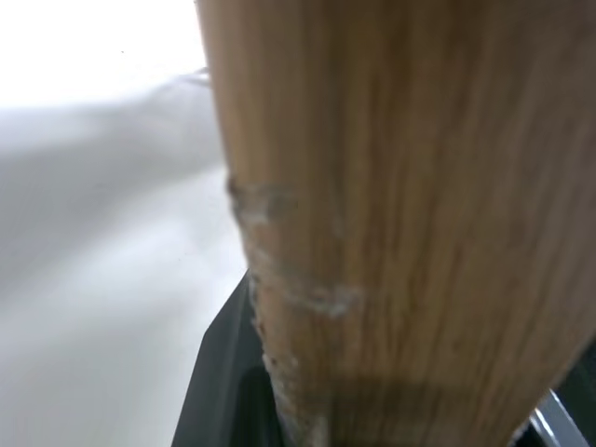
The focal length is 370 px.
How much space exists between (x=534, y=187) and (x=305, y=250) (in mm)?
29

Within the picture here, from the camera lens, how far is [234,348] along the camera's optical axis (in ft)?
0.21

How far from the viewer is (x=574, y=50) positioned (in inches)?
1.47

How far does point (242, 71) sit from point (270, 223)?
2.0 cm

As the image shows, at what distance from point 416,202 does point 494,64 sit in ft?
0.06

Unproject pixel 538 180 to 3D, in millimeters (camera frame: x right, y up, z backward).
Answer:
(28, 5, -43)

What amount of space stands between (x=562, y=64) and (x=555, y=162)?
11 mm

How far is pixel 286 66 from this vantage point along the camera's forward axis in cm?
4.2

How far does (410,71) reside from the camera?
1.57 inches

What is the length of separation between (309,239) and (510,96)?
0.03 meters

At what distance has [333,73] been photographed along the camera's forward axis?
0.134 feet

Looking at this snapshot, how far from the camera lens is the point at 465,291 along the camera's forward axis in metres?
0.05

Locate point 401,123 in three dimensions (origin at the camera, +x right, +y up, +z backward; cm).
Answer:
(1.2, 1.2, -4.2)

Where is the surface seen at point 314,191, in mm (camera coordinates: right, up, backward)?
(2, 4, -46)

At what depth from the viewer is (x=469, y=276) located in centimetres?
4.8

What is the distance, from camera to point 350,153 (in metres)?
0.04

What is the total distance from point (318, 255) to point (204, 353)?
0.105 ft

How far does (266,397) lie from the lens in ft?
0.20
